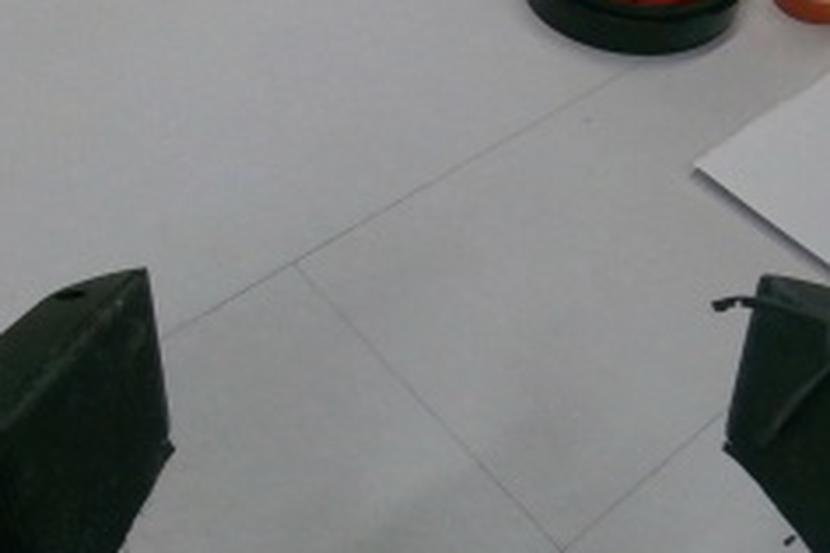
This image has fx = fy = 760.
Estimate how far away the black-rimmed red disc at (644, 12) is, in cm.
22.1
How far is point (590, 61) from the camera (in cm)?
22.5
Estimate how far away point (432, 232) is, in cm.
18.9
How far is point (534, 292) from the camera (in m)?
0.18
